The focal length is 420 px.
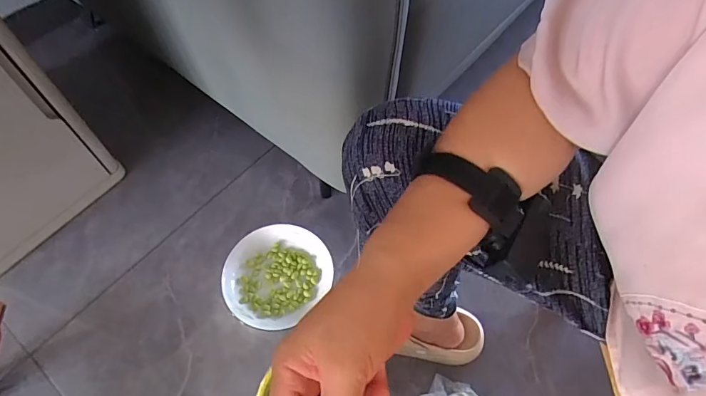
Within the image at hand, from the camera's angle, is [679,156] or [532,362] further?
[532,362]

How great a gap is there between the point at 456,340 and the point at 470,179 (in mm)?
423

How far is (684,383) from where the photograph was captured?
25.1 cm

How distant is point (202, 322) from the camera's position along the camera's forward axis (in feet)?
2.269

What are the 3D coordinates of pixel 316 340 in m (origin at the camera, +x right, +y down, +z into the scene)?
(-0.020, 0.079, 0.234)

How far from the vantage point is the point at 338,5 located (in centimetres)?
40.4

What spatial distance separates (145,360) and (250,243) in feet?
0.793

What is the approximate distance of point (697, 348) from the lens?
0.797 feet

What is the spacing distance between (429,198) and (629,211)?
12.6cm

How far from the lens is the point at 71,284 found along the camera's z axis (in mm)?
753

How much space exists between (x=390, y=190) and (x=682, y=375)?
0.738 feet

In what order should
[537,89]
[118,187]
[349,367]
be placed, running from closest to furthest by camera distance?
[349,367], [537,89], [118,187]

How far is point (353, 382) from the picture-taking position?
0.720ft

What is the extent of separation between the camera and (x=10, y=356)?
669mm

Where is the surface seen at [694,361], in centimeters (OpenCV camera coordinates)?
(19.9, 9.5, 24.4)

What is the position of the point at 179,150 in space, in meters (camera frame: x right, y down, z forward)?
(-0.364, -0.099, 0.882)

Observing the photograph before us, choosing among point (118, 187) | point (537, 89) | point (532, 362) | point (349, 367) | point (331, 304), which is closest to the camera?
point (349, 367)

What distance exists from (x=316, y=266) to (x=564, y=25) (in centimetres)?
55.2

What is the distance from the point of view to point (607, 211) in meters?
0.284

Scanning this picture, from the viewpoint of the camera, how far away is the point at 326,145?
643mm

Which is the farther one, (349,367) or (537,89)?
(537,89)

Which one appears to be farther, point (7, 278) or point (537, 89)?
point (7, 278)

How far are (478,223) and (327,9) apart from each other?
0.857 ft
